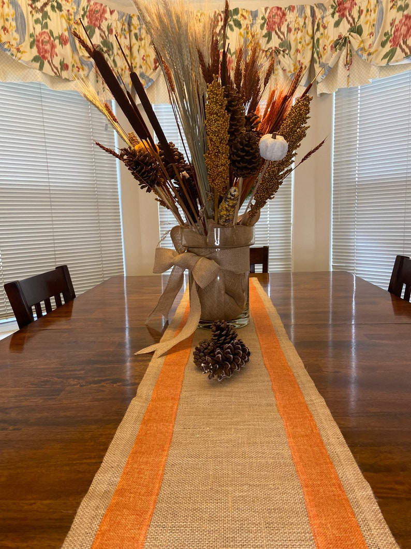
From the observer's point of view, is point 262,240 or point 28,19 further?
point 262,240

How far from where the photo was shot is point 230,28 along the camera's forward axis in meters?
2.70

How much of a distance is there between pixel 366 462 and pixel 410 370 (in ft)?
0.97

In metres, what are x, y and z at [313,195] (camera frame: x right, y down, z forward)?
(0.79, -0.58, 2.98)

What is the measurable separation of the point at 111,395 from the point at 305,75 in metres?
2.75

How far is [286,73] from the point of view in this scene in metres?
2.59

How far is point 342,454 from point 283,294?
2.96ft

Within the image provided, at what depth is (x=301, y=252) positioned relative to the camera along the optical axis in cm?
305

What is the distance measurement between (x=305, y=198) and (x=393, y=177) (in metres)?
0.60

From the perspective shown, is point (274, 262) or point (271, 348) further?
point (274, 262)

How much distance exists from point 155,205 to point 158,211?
0.05m

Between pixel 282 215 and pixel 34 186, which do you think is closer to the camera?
pixel 34 186

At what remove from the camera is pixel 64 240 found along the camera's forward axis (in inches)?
106

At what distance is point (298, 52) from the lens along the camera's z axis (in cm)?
267

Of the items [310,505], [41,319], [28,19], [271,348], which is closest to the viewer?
[310,505]

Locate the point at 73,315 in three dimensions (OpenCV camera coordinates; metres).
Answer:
(-0.37, 0.11, 1.12)

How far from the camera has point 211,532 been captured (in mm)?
334

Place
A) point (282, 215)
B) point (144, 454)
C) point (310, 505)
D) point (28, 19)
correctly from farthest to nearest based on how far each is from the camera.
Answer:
point (282, 215), point (28, 19), point (144, 454), point (310, 505)

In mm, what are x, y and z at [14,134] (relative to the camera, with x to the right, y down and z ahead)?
(-1137, -834, 2404)

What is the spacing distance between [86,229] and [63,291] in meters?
1.51

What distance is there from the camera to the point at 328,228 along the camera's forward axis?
298 centimetres

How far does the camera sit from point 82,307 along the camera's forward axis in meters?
1.22

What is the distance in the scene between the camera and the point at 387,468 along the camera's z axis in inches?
16.4
